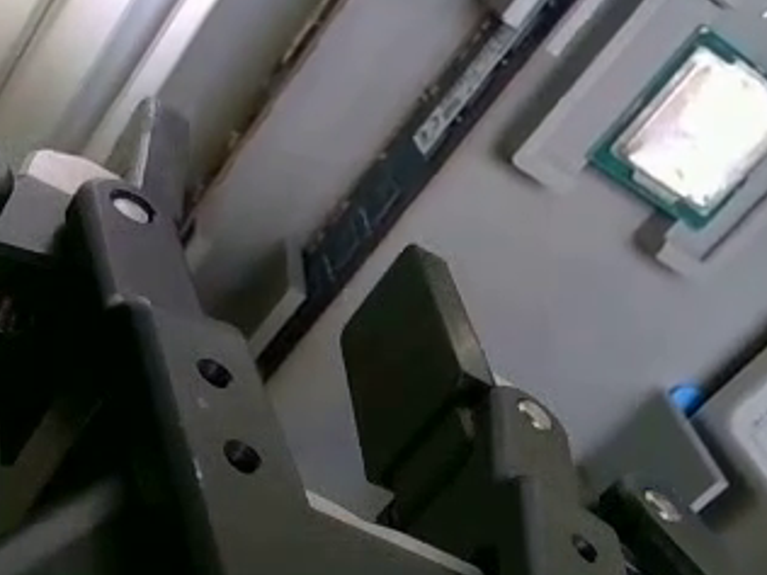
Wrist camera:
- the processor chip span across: 35 millimetres
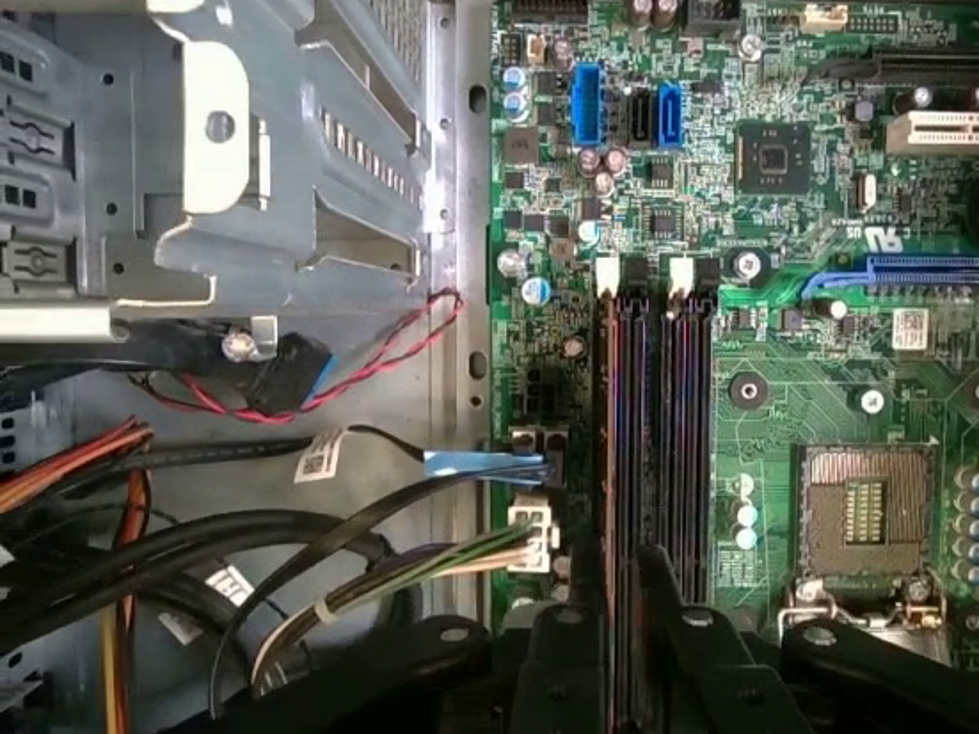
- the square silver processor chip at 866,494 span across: 42 millimetres
